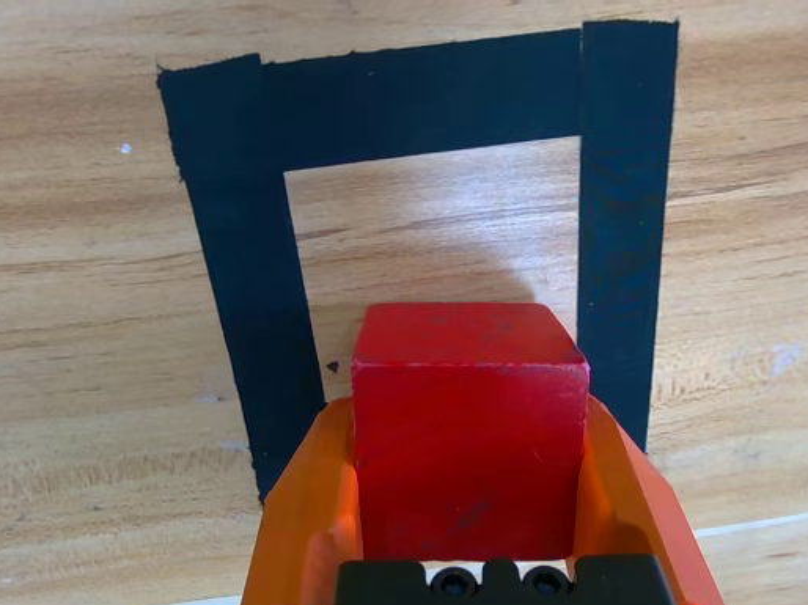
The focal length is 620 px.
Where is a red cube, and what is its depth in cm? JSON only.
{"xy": [469, 392], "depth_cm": 10.8}
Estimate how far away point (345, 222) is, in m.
0.13
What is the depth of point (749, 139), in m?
0.13
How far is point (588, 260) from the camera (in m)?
0.14
